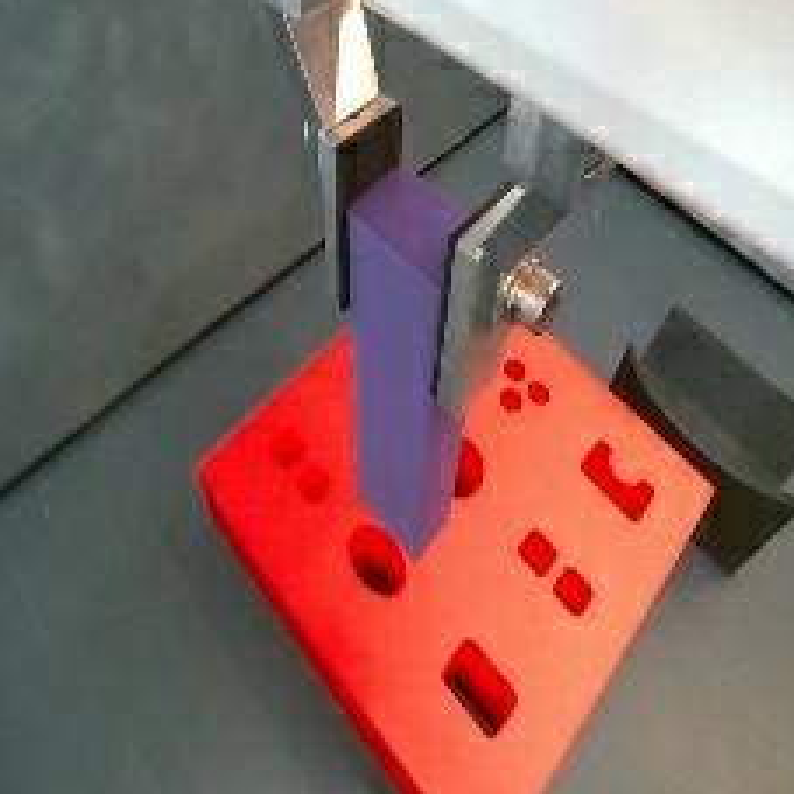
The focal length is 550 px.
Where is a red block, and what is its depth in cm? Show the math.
Position in the image: (470, 669)
Endpoints: (333, 686), (617, 402)
Size in pixels = √((617 − 333)² + (686 − 402)²) = 402 px
Actual size ≈ 22.7 cm
Distance from the camera = focal length × actual size ÷ size in pixels = 550 × 22.7 ÷ 402 = 31.1 cm
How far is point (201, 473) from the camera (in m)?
0.33
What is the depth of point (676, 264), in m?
0.50
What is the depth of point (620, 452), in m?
0.34
